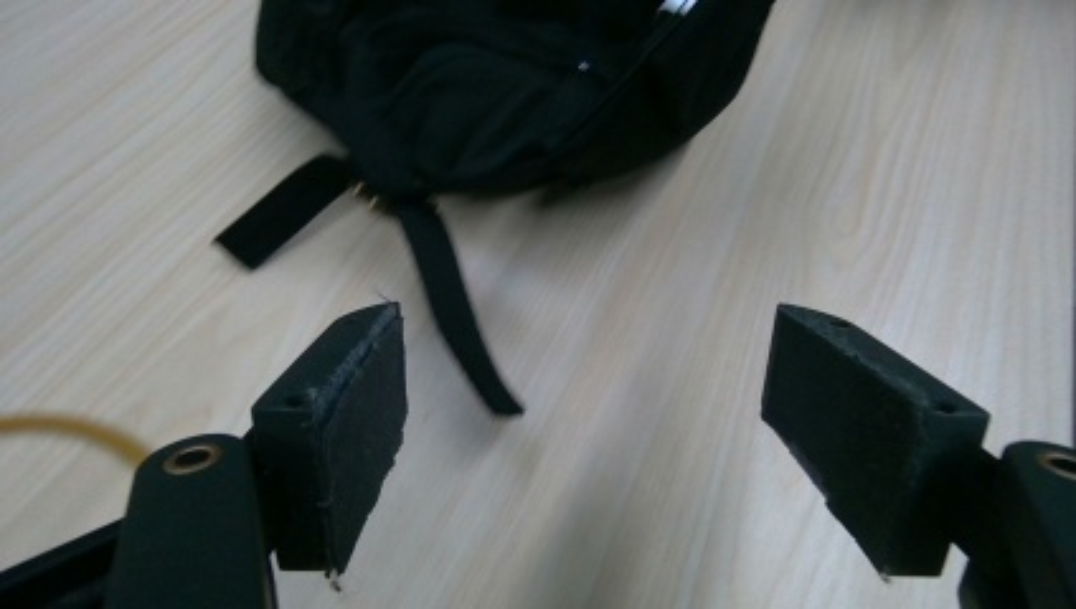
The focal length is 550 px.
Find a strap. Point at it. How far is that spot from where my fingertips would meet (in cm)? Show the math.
Where the fingertips would meet: at (585, 341), depth ≈ 11.4 cm
Strap: at (417, 214), depth ≈ 16.7 cm
Forward = object depth − fingertip depth = 16.7 − 11.4 = 5.3 cm
Right of the fingertips ≈ -4.6 cm
Down from the fingertips ≈ -3.5 cm
Total distance = √(forward² + right² + down²) = √(5.3² + (-4.6)² + (-3.5)²) = 7.8 cm
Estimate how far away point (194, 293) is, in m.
0.201
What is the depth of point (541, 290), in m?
0.193
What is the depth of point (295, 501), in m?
0.069
